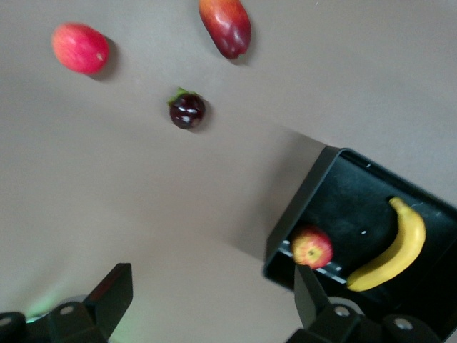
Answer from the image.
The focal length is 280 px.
1. How much more must the gripper move forward for its fingers to be level with the apple near (311, 248)? Give it in cm.
29.5 cm.
2. Looking at the image, is the banana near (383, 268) situated on the gripper's left or right?
Right.
3. How far left or right should I steer the arm to line up with the apple near (311, 248)? Give it in cm.
Right by 14.6 cm.
4. What's the approach distance from the fingertips to the banana? Give it in cm.
31.6 cm.
